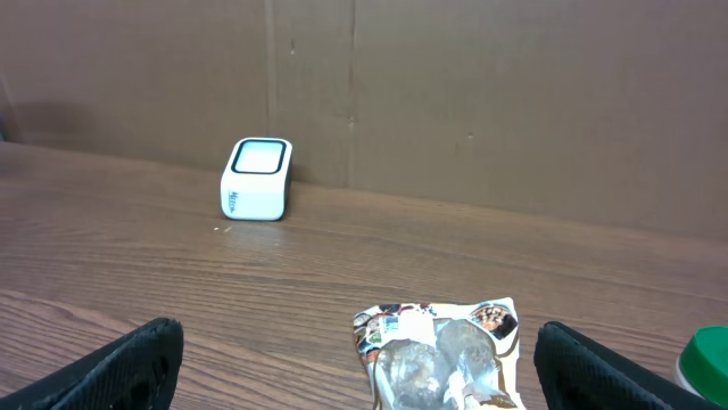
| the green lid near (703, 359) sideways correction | Right by 0.219 m |
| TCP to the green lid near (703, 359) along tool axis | 0.102 m |
